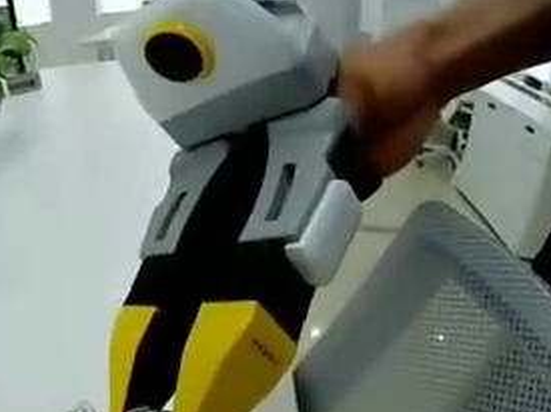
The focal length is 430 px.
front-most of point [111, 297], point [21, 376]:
point [21, 376]
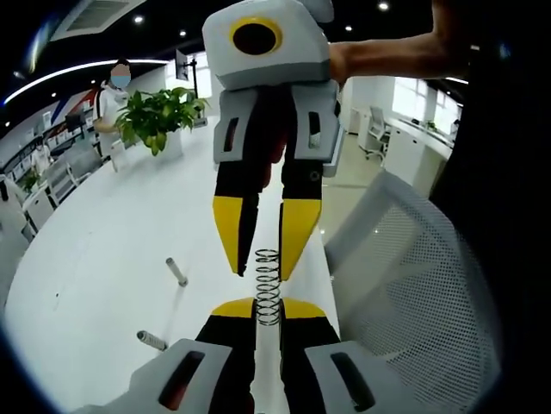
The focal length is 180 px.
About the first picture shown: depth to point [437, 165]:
3.167 m
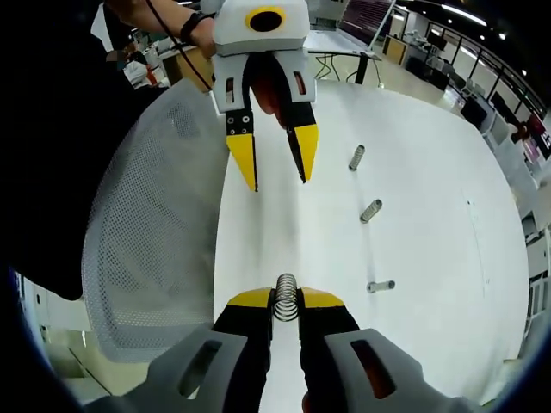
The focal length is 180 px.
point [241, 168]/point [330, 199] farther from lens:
point [330, 199]
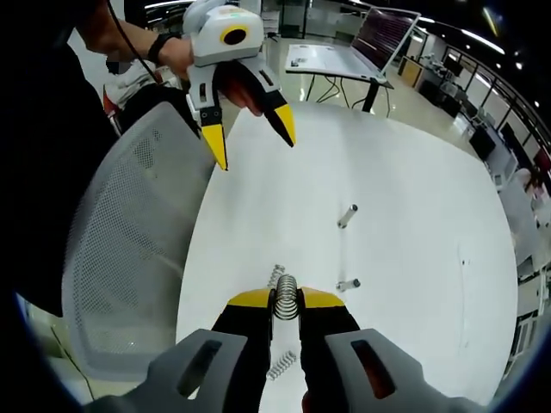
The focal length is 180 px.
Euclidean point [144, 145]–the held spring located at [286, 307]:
0.298 m
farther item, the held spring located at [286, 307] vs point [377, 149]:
point [377, 149]
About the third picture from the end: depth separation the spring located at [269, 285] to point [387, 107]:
3.476 m
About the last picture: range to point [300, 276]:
0.251 m
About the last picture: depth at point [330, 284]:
0.246 m
